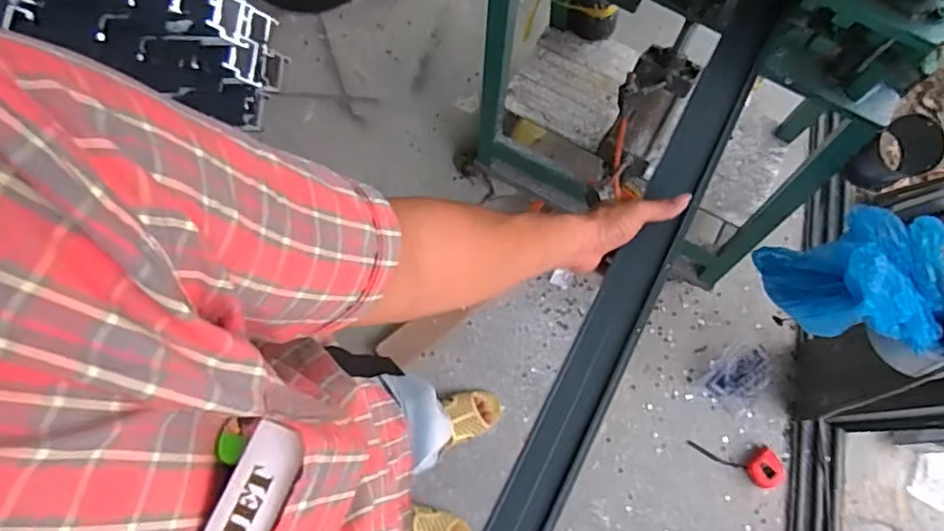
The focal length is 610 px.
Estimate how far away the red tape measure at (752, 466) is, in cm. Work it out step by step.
Endpoints: (687, 440), (775, 489)
Actual span ~ 22.5 cm
Span in the image = sqrt((775 - 687)**2 + (489 - 440)**2) = 101 px
Depth = focal length * actual span / span in the image = 610 * 22.5 / 101 = 135.9 cm
